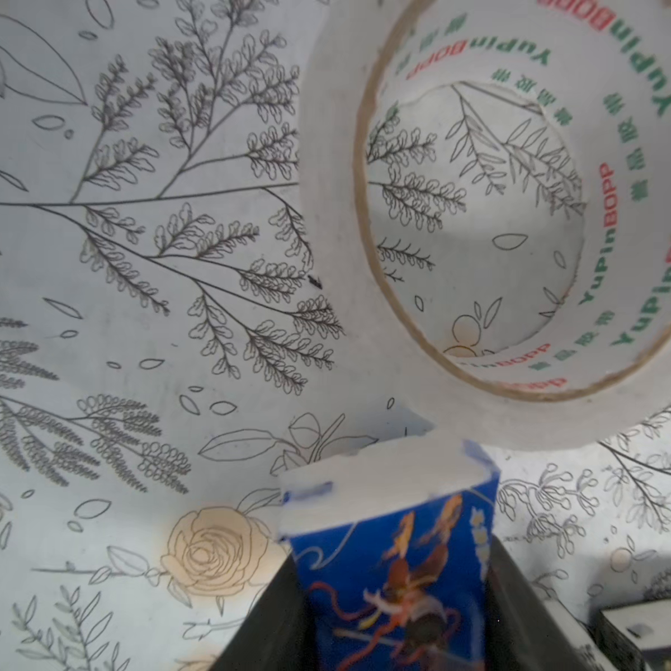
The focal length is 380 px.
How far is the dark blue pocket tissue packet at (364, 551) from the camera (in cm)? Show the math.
Actual span: about 3.8 cm
Edge pixels: (291, 551), (489, 551)
Span in the image = 489 - 291 = 198 px
Depth = focal length * actual span / span in the image = 380 * 3.8 / 198 = 7.3 cm
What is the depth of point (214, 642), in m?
0.113
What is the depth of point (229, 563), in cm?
11.1
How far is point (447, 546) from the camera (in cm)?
7.3
